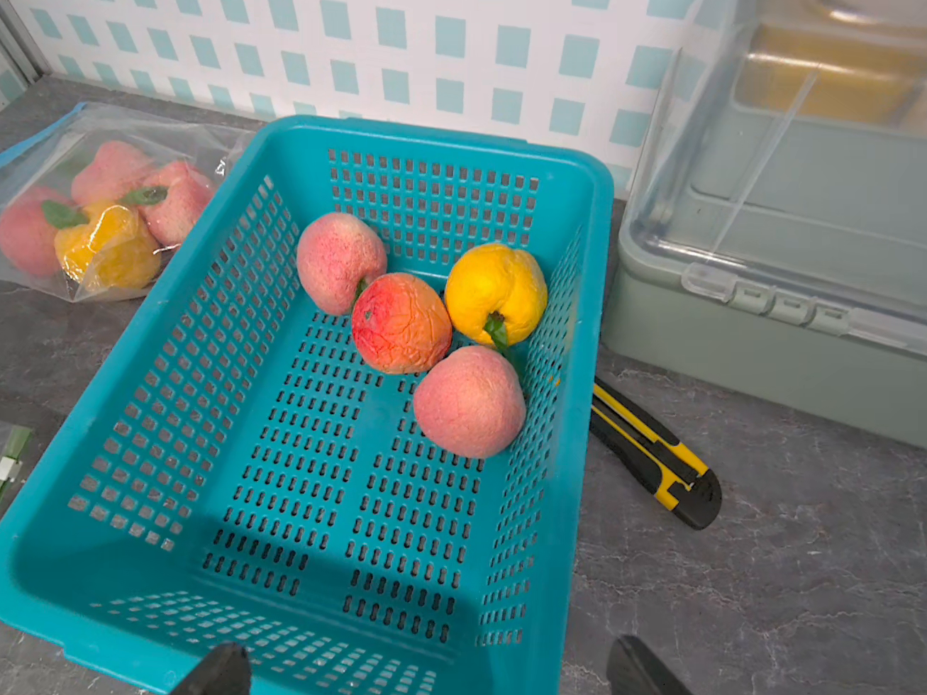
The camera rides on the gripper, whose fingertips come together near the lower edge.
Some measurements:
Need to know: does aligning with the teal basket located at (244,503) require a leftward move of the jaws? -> Yep.
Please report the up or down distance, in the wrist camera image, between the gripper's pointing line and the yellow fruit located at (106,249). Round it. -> Up by 0.03 metres.
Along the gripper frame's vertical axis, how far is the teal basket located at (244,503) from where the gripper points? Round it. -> Down by 0.12 metres.
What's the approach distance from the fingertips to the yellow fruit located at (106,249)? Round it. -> 0.32 metres.
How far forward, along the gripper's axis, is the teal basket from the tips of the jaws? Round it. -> 0.21 metres.
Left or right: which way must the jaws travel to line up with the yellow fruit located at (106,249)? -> Left.
